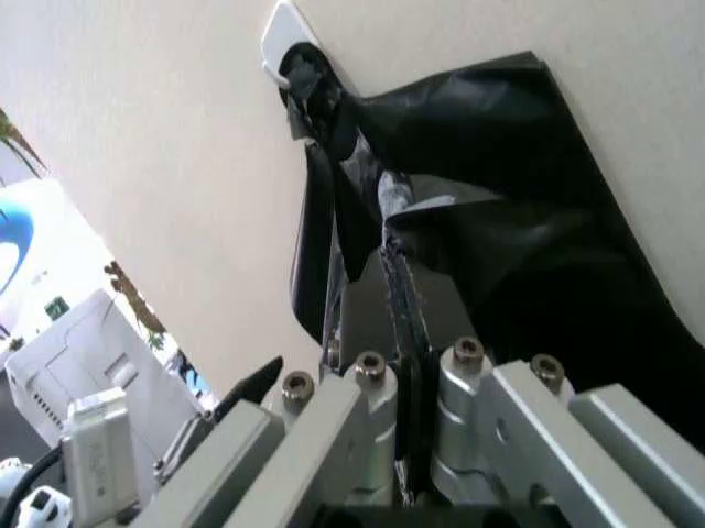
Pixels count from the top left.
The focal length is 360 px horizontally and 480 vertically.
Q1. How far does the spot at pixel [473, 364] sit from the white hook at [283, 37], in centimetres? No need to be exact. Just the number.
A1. 29

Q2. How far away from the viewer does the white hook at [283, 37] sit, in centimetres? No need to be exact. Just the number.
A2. 31

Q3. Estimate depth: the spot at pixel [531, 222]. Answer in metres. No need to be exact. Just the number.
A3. 0.24

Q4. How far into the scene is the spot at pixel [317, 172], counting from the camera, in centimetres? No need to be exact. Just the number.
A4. 33

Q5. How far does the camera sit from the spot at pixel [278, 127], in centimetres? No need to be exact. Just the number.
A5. 36

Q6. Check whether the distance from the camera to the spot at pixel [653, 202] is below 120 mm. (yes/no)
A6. no

